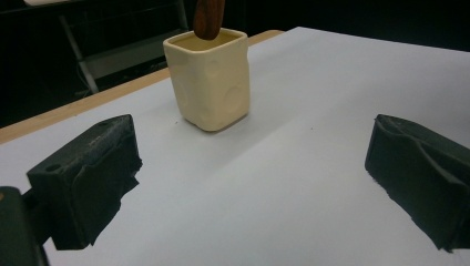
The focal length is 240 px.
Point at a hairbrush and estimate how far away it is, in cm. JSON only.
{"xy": [208, 18], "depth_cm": 27.7}
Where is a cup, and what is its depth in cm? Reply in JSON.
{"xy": [208, 78], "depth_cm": 26.3}
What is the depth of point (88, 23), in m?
1.542
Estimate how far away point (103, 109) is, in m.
0.393
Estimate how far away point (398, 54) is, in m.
0.492
